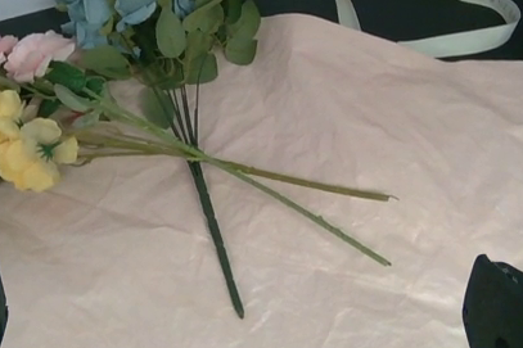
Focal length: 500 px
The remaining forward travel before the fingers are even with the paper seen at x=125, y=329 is 8.1 inches.
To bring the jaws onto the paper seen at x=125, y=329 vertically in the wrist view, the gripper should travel 9.8 inches down.
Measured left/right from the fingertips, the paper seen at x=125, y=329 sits 3.4 inches left.
